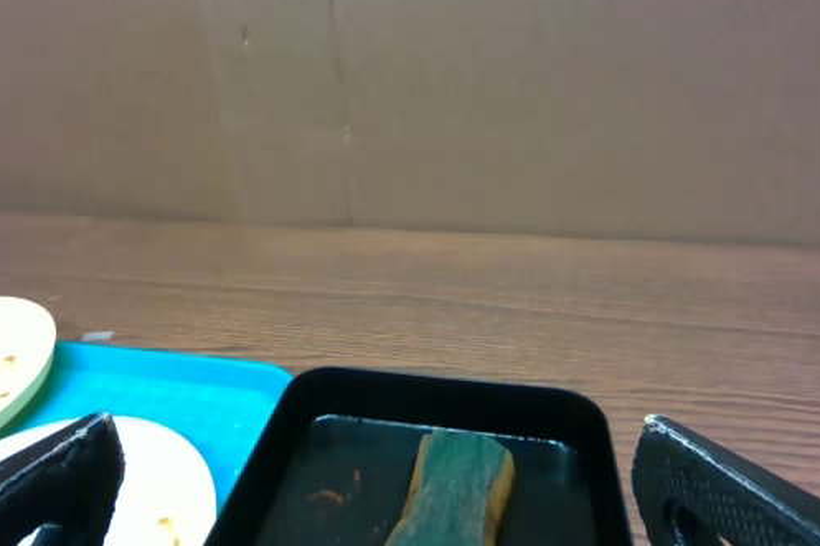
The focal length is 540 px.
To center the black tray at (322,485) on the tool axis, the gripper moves 0.031 m to the left and 0.185 m down.
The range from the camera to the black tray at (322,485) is 0.311 m.
